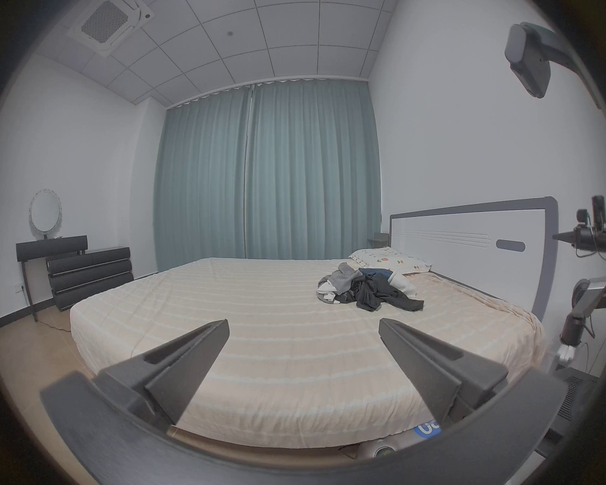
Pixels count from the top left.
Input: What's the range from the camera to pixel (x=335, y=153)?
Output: 72.7 inches
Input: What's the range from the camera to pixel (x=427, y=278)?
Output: 35.0 inches
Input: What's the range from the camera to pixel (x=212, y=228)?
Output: 79.1 inches
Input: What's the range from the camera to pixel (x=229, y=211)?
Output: 77.7 inches
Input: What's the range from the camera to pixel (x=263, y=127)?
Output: 72.6 inches
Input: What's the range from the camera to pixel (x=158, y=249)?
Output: 81.9 inches
